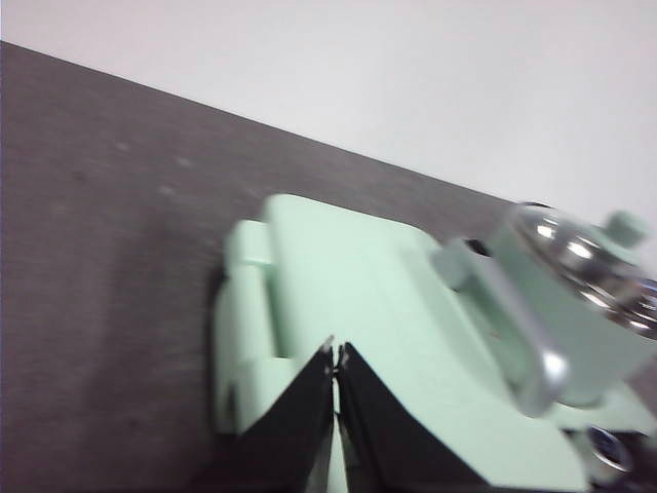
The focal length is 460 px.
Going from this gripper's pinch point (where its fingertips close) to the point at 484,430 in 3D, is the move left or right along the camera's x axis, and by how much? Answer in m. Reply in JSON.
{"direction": "right", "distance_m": 0.077}

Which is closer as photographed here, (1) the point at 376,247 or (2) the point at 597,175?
(1) the point at 376,247

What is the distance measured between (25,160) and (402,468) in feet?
1.476

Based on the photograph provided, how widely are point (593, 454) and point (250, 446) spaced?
0.994ft

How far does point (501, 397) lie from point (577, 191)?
0.855 m

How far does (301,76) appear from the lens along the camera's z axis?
2.282 feet

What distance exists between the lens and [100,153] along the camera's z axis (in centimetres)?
46.4

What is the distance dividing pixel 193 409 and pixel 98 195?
0.225 metres

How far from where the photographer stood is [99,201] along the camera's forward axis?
0.404 meters

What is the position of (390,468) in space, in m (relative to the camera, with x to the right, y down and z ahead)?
(0.008, 0.033, 0.069)

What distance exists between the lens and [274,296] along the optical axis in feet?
0.956

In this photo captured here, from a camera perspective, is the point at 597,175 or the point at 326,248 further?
the point at 597,175

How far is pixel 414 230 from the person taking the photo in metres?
0.417

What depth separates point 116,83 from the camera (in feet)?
2.003

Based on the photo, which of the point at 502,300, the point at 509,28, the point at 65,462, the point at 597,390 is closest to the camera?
the point at 65,462

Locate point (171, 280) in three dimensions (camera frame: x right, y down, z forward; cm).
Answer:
(-12.8, 2.7, 36.5)

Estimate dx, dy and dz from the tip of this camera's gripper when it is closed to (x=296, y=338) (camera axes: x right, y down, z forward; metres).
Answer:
(-0.023, 0.020, 0.131)

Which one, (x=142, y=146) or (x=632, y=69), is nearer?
(x=142, y=146)

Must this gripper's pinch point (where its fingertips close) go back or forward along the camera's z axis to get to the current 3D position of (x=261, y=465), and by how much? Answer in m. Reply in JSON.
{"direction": "back", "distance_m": 0.052}

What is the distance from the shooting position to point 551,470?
0.811 ft

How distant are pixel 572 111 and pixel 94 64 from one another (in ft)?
2.582

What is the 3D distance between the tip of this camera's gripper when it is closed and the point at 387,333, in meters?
0.161

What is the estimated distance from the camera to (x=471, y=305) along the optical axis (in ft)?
1.099

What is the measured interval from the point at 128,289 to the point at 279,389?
0.171 meters

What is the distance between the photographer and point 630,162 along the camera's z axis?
3.212 ft

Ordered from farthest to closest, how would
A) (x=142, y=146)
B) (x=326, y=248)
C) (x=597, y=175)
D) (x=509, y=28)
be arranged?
1. (x=597, y=175)
2. (x=509, y=28)
3. (x=142, y=146)
4. (x=326, y=248)

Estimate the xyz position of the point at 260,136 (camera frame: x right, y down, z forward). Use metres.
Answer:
(-0.110, -0.160, 0.674)
